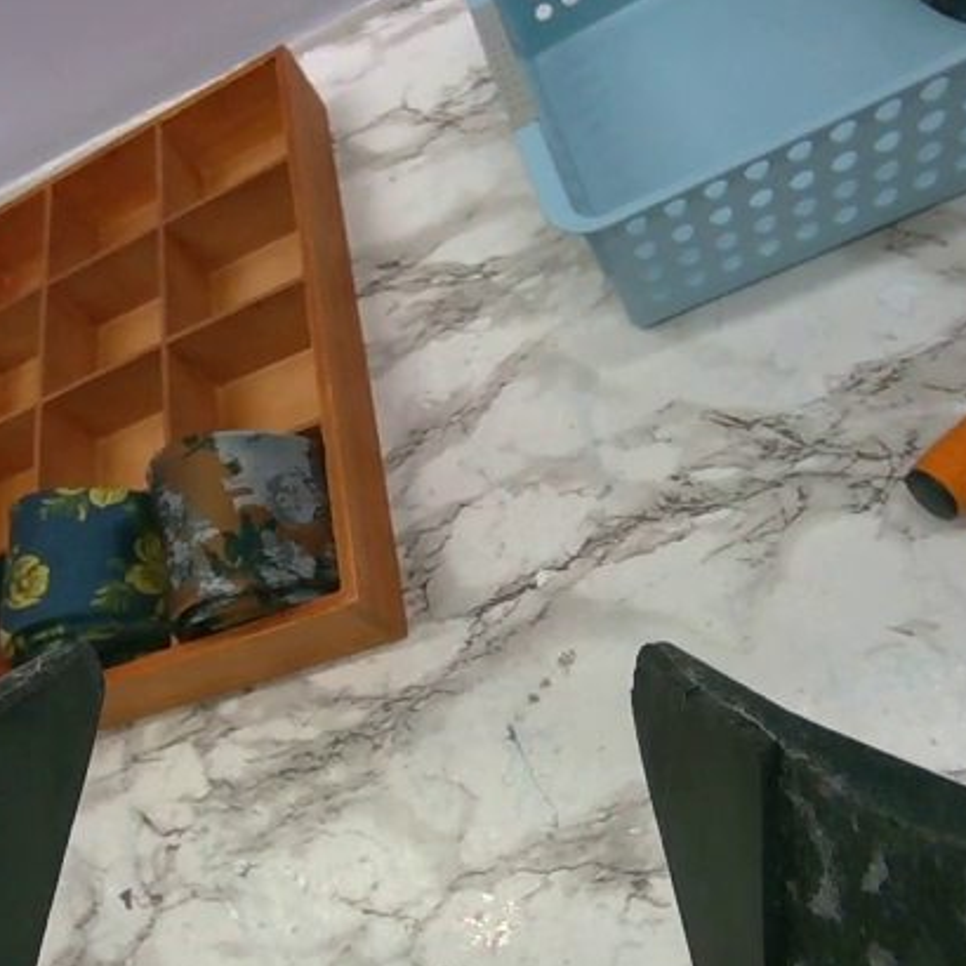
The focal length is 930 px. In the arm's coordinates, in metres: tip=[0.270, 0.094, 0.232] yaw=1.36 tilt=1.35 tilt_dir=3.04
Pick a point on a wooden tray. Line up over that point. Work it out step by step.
Wooden tray: pixel (130, 269)
Going straight down, the gripper lands at: (655, 844)
Gap right in the image ≈ -0.246 m
Gap up in the image ≈ 0.332 m
Image right, in the arm's axes = (cos(yaw), sin(yaw)) = (cos(1.36), sin(1.36)) = (0.209, 0.978)
Image up, in the arm's axes = (-sin(yaw), cos(yaw)) = (-0.978, 0.209)
Move = gap right × image right + gap up × image up = -0.246 × (0.209, 0.978) + 0.332 × (-0.978, 0.209) = (-0.376, -0.171) m
Goal = tip + move = (0.270, 0.094) + (-0.376, -0.171) = (-0.106, -0.077) m
Distance to move = √((-0.376)² + (-0.171)²) = 0.413 m
Lined up before the move (within 0.02 m)? 0.413 ≥ 0.02, so no
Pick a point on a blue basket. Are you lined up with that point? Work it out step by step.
Blue basket: pixel (722, 128)
Going straight down, the gripper lands at: (655, 844)
Gap right in the image ≈ 0.075 m
Gap up in the image ≈ 0.308 m
Image right, in the arm's axes = (cos(yaw), sin(yaw)) = (cos(1.36), sin(1.36)) = (0.209, 0.978)
Image up, in the arm's axes = (-sin(yaw), cos(yaw)) = (-0.978, 0.209)
Move = gap right × image right + gap up × image up = 0.075 × (0.209, 0.978) + 0.308 × (-0.978, 0.209) = (-0.286, 0.138) m
Goal = tip + move = (0.270, 0.094) + (-0.286, 0.138) = (-0.016, 0.232) m
Distance to move = √((-0.286)² + 0.138²) = 0.318 m
Lined up (within 0.02 m)? 0.318 ≥ 0.02, so no
